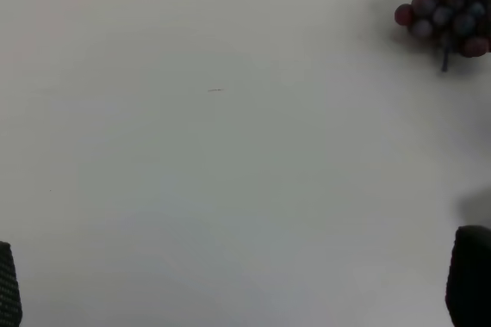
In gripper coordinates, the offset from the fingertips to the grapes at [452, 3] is 0.20m to the right, 0.01m up and 0.35m forward.
